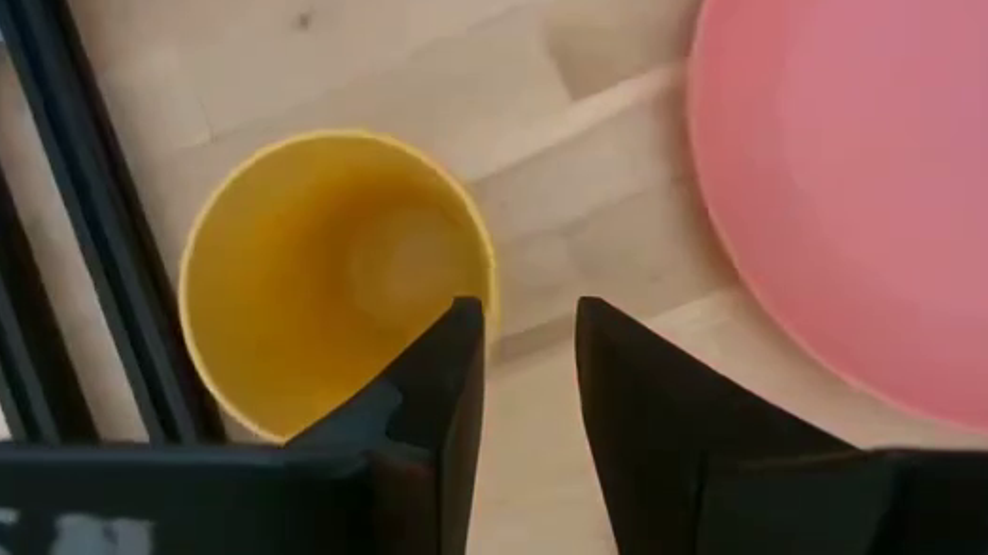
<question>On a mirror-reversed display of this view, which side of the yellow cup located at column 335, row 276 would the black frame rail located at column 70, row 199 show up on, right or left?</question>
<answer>Right.</answer>
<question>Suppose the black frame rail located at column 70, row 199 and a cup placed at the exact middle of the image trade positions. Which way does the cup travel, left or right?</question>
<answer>Left.</answer>
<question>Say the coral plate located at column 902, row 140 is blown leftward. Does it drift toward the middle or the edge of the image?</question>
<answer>The middle.</answer>
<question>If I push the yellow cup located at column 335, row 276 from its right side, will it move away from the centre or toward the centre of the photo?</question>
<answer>Away from the centre.</answer>
